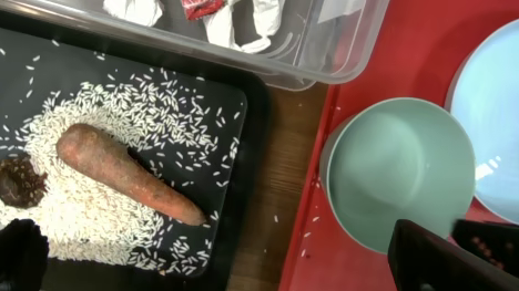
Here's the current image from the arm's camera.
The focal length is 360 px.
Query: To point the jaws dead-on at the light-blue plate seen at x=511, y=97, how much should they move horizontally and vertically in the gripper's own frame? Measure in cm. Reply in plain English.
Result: To center the light-blue plate seen at x=511, y=97 on the tool axis, the gripper moves 26.7 centimeters to the right and 5.8 centimeters down.
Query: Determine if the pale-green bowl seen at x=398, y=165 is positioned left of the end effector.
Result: no
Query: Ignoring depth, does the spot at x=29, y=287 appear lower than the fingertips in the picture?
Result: Yes.
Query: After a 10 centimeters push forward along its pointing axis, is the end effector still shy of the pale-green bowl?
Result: yes
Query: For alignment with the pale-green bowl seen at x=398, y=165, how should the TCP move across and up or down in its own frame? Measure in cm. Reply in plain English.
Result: To center the pale-green bowl seen at x=398, y=165 on the tool axis, the gripper moves 15.8 centimeters to the right and 10.8 centimeters down.
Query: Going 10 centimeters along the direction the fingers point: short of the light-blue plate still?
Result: yes
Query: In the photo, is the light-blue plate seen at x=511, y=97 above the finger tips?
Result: Yes.
